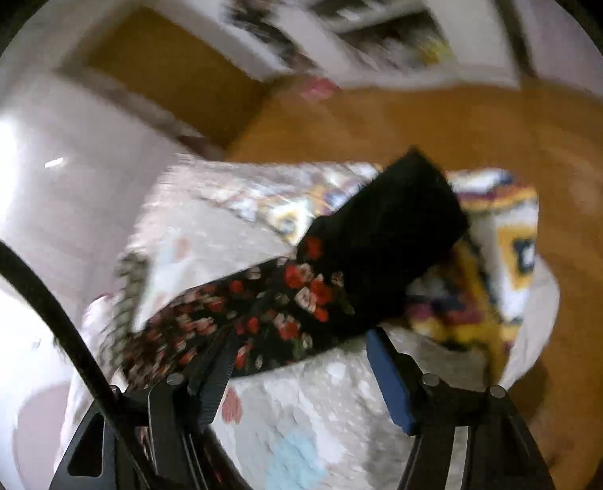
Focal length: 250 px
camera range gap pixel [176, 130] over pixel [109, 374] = 175.2cm
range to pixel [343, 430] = 14.7cm
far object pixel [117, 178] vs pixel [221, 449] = pixel [117, 178]
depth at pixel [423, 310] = 15.8cm
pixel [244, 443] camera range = 18.9cm
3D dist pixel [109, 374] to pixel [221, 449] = 65.3cm
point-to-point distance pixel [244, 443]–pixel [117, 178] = 223.2cm
